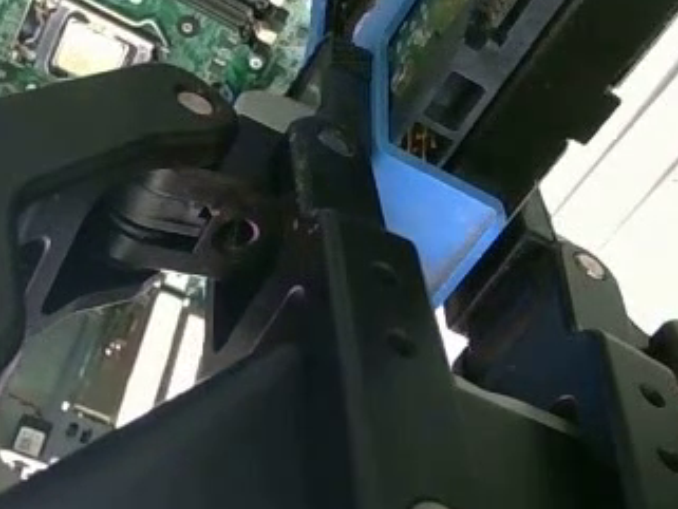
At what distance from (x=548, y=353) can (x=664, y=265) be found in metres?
0.45

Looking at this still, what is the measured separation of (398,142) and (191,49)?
32.4 cm

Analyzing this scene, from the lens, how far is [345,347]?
3.16 inches

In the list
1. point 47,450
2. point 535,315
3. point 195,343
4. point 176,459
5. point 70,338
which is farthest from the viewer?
point 195,343

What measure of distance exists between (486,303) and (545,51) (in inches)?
1.72

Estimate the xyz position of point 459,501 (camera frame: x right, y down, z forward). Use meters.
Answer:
(0.010, 0.021, 0.072)

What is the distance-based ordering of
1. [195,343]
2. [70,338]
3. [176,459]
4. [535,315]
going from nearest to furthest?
[176,459]
[535,315]
[70,338]
[195,343]

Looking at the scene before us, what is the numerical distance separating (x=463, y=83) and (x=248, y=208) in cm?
4.1

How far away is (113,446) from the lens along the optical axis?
0.07 meters

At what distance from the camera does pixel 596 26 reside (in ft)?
0.38

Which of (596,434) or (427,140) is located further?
(427,140)

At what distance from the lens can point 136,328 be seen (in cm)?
49.5

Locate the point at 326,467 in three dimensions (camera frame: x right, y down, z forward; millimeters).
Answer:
(-1, 18, 74)

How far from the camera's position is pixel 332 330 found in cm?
8.3

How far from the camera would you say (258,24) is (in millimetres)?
404

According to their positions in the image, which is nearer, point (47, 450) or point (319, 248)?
point (319, 248)

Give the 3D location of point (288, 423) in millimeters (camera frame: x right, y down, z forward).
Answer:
(-5, 16, 81)

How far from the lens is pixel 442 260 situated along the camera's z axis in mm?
137

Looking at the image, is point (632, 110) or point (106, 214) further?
point (632, 110)

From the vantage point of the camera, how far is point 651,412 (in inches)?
3.70

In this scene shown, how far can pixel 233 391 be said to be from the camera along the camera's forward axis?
0.268 ft

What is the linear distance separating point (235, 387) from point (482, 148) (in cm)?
6.5

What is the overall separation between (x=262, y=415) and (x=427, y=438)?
0.052ft
